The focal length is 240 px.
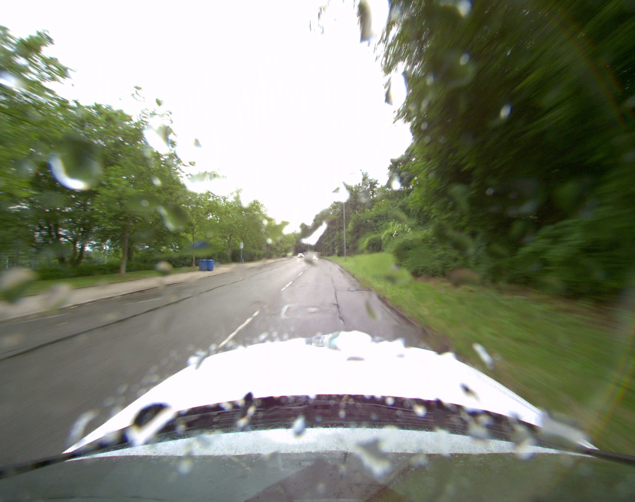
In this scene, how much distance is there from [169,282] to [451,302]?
15319 mm

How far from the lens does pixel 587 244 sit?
5.12 m

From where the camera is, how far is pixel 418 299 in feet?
18.7

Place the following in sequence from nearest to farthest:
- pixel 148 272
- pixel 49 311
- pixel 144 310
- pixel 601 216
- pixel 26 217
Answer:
pixel 601 216 < pixel 144 310 < pixel 49 311 < pixel 26 217 < pixel 148 272

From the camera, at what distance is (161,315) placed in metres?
6.24

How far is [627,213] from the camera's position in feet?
9.79

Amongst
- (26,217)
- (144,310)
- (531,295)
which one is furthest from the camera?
(26,217)

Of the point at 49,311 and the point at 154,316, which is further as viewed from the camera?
the point at 49,311

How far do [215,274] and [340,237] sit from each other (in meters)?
32.1

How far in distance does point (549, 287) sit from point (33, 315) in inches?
518

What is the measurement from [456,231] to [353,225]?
1189 inches

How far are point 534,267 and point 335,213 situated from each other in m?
59.1

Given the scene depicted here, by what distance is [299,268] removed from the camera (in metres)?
23.0

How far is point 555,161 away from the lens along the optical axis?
3638 millimetres

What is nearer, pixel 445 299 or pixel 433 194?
pixel 445 299

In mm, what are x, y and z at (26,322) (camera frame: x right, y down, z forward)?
(-7796, 1905, 6266)

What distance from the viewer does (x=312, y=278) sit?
13973 millimetres

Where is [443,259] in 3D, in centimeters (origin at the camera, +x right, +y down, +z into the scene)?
(454, 37, 885)

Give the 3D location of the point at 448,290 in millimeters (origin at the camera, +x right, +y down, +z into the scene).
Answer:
(3338, 1060, 6244)

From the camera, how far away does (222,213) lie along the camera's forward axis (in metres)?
25.4

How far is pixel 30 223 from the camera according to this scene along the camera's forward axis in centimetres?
1240

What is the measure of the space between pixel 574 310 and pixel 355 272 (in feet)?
36.3
